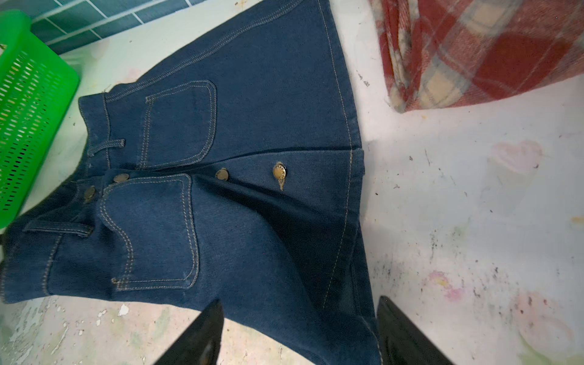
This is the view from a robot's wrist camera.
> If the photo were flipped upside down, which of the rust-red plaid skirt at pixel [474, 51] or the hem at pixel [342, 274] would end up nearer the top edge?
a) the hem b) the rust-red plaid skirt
a
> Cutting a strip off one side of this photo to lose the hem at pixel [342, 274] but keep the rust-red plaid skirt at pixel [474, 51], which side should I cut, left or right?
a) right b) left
b
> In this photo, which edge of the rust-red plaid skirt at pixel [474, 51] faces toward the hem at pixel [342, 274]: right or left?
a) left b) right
a
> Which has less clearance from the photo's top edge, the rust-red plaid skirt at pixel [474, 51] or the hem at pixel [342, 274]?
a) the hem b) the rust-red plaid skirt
b
